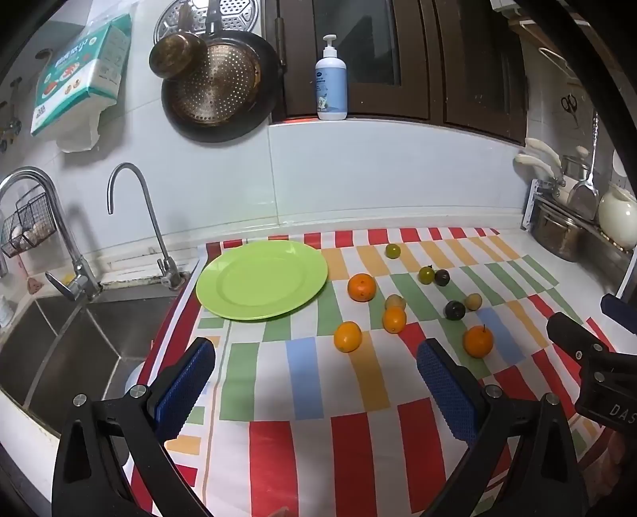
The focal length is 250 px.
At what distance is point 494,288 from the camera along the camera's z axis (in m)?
0.344

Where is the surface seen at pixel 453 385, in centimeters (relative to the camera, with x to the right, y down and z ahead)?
(4.9, 4.1, 7.0)

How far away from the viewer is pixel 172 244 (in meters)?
0.474

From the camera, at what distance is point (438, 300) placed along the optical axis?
1.097 feet

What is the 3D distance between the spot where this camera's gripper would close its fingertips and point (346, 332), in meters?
0.145

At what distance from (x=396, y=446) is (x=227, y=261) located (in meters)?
0.400

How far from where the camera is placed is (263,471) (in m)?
0.158

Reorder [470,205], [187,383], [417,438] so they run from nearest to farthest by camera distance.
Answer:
1. [187,383]
2. [417,438]
3. [470,205]

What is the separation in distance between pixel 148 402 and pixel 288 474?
0.169 m

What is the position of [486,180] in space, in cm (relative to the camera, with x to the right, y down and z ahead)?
(43.4, -22.7, 48.0)

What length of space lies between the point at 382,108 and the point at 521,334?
509 millimetres

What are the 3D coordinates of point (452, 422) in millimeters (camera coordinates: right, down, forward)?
(49, 54, 65)

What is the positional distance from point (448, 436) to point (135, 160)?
0.661 meters

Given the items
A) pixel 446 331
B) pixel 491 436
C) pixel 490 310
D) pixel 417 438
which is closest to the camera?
pixel 491 436

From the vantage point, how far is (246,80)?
0.295 metres

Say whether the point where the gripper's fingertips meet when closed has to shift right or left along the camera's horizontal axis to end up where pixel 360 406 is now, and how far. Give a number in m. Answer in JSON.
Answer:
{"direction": "right", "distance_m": 0.045}

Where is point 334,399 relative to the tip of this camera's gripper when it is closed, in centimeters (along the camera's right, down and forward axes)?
(1.9, 9.6, 9.2)

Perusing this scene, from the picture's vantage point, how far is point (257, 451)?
0.175 meters

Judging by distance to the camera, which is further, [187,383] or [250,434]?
[250,434]

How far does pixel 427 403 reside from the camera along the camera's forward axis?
204 millimetres

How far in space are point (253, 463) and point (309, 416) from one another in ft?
0.243

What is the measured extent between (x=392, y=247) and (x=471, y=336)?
0.232m

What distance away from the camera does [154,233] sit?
46.4 centimetres

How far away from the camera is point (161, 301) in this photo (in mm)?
398

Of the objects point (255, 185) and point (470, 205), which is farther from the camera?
point (470, 205)

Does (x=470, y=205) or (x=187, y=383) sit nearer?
(x=187, y=383)

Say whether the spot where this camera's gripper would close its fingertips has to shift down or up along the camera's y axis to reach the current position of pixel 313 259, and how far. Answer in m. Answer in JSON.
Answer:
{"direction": "up", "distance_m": 0.054}
